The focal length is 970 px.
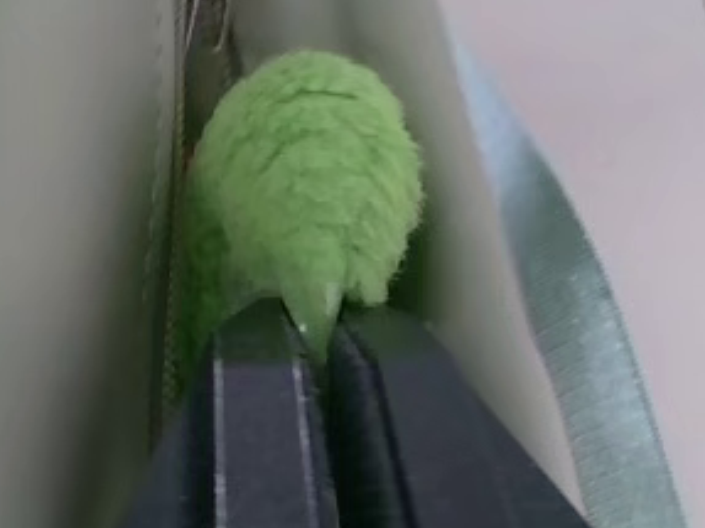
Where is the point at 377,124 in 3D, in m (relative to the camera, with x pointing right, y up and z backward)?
(0.002, 0.014, -0.098)

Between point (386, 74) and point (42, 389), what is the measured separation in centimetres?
5.2

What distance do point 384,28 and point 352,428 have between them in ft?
0.19

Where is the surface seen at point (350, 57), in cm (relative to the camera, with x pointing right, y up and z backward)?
(-0.1, 2.4, -11.4)

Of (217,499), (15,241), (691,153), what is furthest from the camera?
(691,153)

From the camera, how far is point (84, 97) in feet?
0.34

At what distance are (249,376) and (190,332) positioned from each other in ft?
0.10

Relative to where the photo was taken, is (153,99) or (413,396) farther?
(153,99)

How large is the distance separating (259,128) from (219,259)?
1.4 cm

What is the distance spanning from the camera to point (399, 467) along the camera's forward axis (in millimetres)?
66

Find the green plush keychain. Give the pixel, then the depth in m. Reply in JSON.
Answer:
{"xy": [300, 195], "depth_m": 0.091}

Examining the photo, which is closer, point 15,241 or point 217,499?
point 217,499

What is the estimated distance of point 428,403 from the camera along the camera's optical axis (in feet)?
0.24

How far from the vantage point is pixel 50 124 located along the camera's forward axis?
10.0cm

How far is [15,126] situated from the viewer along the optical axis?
0.10m

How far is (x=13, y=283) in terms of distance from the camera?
0.305 feet

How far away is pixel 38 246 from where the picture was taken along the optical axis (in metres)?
0.10

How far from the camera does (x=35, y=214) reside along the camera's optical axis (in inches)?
3.79
